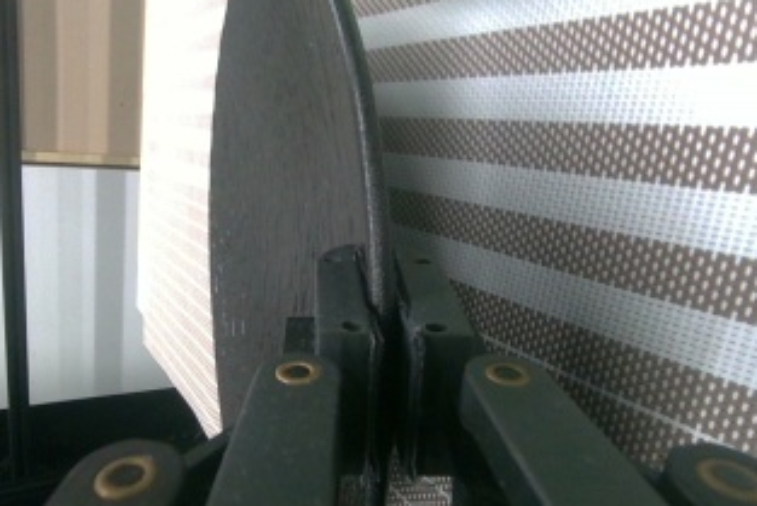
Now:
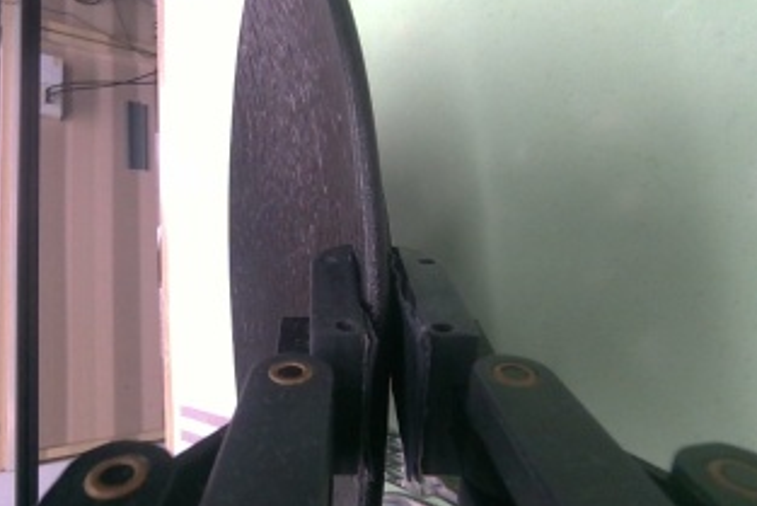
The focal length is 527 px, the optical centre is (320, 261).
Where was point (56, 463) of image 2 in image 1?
[44, 167]
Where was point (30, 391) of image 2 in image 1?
[10, 67]
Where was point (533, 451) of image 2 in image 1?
on the gripper
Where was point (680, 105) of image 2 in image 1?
out of view
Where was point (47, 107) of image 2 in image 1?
out of view
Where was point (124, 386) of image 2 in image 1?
[119, 102]
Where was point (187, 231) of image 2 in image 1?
out of view
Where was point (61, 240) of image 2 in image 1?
out of view
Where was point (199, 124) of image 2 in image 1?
out of view
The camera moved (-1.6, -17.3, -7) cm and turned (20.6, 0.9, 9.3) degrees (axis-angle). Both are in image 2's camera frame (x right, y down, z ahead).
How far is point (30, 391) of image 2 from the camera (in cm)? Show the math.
In image 1: (10, 67)
Lens distortion: small
Corrected for the turn = (10, 67) rotated by (-20.6, -0.9, -9.3) degrees = (2, 313)
Shift in y = 313 − 391 = -78 px
Pixels from centre = 313 − 261 = 52 px
Depth = (focal length × move down − pixels from centre × move ahead) ÷ shift = (527 × (-17.3) − 52 × (-7)) ÷ (-78) = (-9117.1 − (-364)) ÷ (-78) = -8753.1 ÷ (-78) = 112.2 cm
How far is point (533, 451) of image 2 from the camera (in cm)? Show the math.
In image 1: it moves with the camera, so can't triangulate
Depth ≈ 5.6 cm
